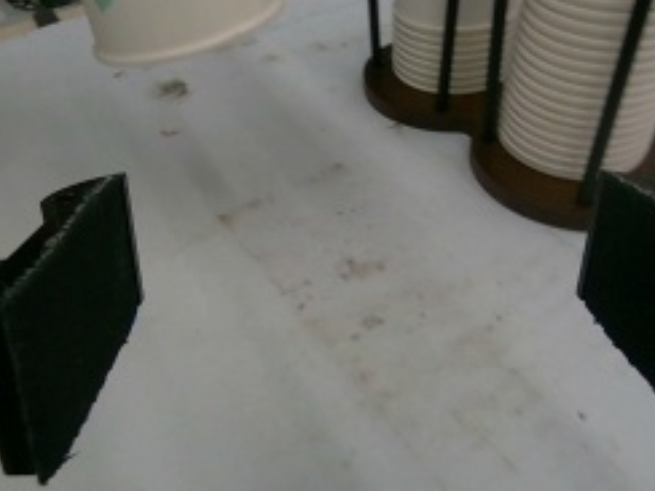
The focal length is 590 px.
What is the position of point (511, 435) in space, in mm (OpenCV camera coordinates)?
(62, 65, 200)

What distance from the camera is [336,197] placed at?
0.298 meters

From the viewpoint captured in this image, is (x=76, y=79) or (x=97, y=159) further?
(x=76, y=79)

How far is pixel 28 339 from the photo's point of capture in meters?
0.067

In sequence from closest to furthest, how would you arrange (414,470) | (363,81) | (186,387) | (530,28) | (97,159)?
(414,470), (186,387), (530,28), (97,159), (363,81)

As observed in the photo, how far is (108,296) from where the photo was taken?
0.093 metres

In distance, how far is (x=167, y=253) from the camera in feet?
0.905

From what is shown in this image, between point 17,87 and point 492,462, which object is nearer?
point 492,462

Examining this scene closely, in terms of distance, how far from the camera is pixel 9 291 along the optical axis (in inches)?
2.59

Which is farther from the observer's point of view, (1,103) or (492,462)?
(1,103)

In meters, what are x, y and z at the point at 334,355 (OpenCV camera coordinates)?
(0.002, 0.043, 0.228)

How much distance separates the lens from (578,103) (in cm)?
25.0

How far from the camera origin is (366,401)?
21.4cm

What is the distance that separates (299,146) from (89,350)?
0.258m

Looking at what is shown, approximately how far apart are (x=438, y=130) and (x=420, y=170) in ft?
0.126

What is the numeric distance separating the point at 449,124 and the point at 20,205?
240mm

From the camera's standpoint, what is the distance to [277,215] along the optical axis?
0.290 meters

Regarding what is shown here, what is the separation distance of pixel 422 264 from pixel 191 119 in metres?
0.185

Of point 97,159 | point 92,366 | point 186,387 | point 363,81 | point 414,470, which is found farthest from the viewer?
point 363,81

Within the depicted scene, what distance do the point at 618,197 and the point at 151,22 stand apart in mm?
145

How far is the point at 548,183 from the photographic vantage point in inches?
10.94

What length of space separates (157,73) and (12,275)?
37.2 cm

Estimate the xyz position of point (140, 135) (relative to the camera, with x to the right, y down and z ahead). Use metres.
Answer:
(-0.114, -0.067, 0.353)
